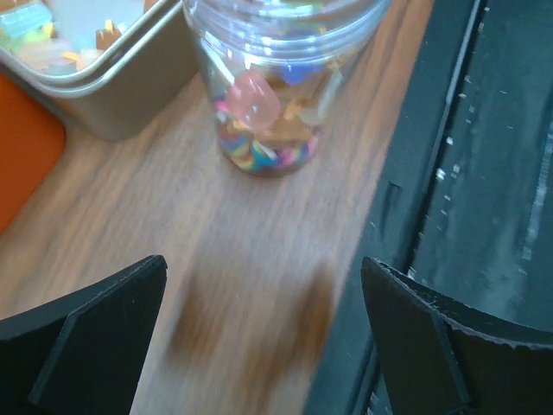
Q: Is the distance from the camera to the spot at pixel <66, 147> smaller than the distance from the camera to the spot at pixel <530, 48>? Write 1 for yes and 0 for no.
A: 1
Q: Distance from the spot at pixel <136, 316> to the spot at pixel <173, 277>? A rough figure will do. Tell me briefly.
A: Looks like 65 millimeters.
Q: Which is closer: the spot at pixel <298, 340>, the spot at pixel <274, 83>? Tell me briefly.
A: The spot at pixel <274, 83>, by the look of it.
